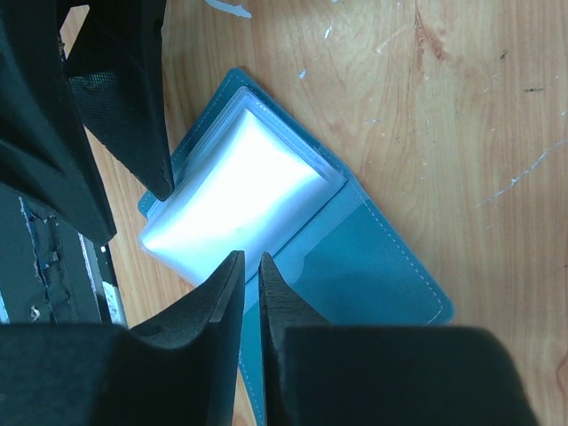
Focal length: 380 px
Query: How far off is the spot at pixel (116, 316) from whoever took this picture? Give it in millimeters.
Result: 261 millimeters
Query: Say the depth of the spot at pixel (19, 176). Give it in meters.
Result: 0.148 meters
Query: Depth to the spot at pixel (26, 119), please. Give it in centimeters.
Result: 13.0 centimeters
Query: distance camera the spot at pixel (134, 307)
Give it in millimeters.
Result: 253 millimeters
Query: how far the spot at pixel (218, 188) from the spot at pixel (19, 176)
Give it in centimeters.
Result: 8.5 centimeters
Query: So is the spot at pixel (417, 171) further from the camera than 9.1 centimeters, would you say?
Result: yes
